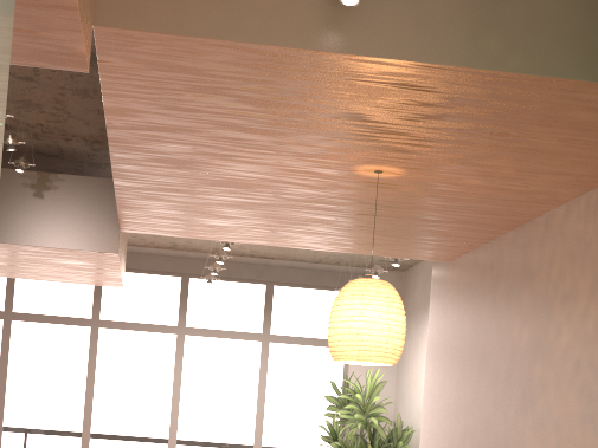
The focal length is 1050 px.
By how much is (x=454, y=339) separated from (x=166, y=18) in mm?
4632

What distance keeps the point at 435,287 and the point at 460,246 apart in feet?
3.49

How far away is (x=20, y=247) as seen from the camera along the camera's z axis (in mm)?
8060

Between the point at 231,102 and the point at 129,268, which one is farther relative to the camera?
the point at 129,268

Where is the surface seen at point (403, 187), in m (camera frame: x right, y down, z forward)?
(0.58, -0.20, 6.03)

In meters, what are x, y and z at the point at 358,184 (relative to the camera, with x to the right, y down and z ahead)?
(0.33, -0.21, 6.05)

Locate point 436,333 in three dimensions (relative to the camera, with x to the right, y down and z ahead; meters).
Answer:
(1.11, 0.89, 8.48)

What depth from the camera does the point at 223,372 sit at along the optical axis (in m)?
12.3

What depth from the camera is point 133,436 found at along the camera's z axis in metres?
12.1

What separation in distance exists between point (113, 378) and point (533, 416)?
7.00m

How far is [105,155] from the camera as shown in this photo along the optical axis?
8269mm

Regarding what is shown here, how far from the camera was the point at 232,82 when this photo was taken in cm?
443

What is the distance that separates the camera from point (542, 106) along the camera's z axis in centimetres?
449

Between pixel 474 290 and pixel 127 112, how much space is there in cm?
352

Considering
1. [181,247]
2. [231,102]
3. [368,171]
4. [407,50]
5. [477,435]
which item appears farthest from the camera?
[181,247]

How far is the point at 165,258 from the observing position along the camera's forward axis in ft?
40.9

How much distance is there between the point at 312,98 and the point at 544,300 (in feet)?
7.85

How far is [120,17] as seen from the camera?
394cm

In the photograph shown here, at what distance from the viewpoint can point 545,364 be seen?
6101 mm

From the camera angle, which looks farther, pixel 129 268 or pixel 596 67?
pixel 129 268

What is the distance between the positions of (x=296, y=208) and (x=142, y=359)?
19.7ft

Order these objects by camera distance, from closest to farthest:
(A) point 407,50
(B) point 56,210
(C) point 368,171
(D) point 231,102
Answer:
(A) point 407,50, (D) point 231,102, (C) point 368,171, (B) point 56,210

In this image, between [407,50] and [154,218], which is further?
[154,218]
